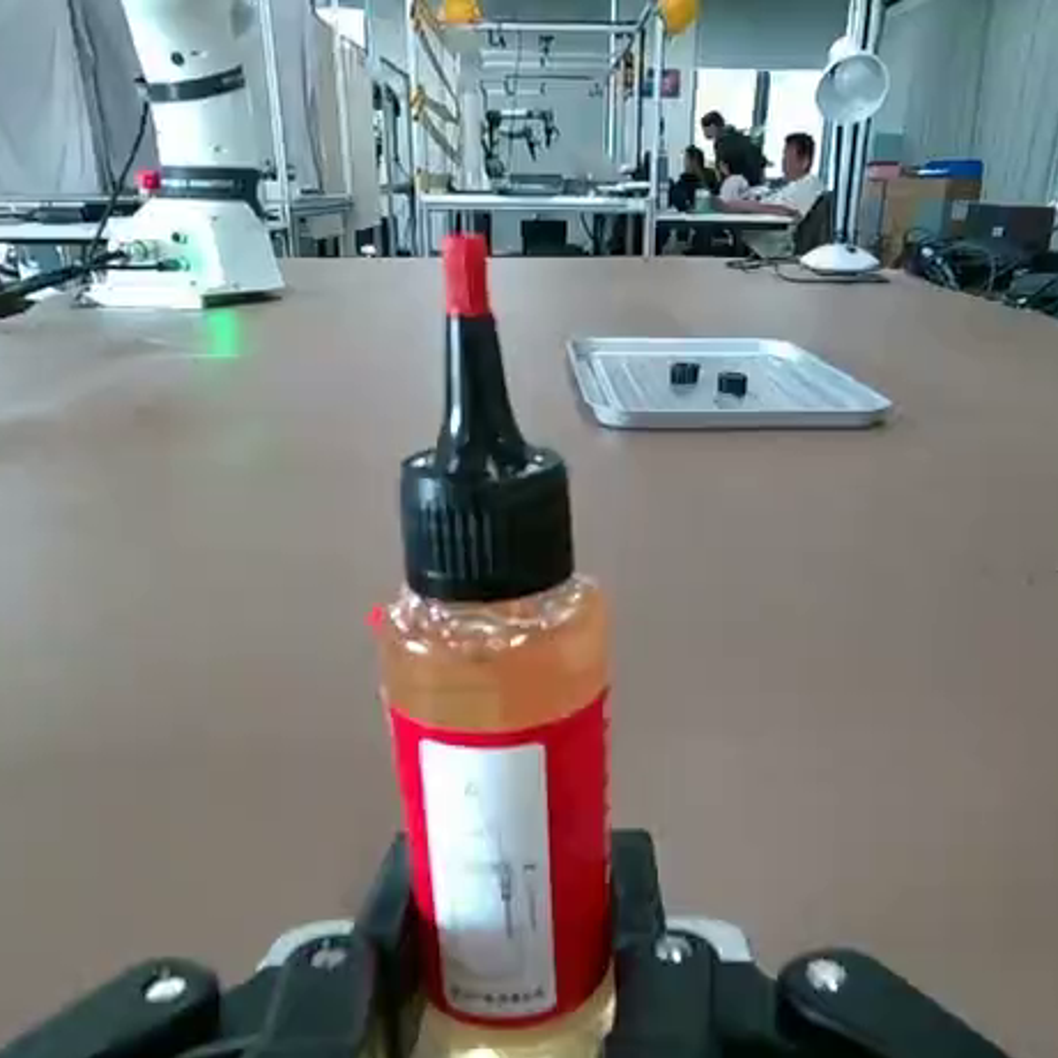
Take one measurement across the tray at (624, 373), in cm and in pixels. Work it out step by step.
Actual size ≈ 19.9 cm
Opposite edges: (576, 384), (859, 384)
Apparent size = 859 - 576 = 283 px
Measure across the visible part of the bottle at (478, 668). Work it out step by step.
Actual size ≈ 2.9 cm
Opposite edges: (383, 670), (606, 666)
Apparent size = sqrt((606 - 383)^2 + (670 - 666)^2) = 223 px
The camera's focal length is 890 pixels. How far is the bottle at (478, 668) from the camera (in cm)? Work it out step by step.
Depth = focal length * actual size / apparent size = 890 * 2.9 / 223 = 11.6 cm
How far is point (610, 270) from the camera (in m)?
1.49
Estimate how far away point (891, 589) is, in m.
0.34
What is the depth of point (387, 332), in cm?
89.4
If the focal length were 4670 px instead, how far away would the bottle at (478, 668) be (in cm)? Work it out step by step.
Depth = focal length * actual size / apparent size = 4670 * 2.9 / 223 = 60.7 cm
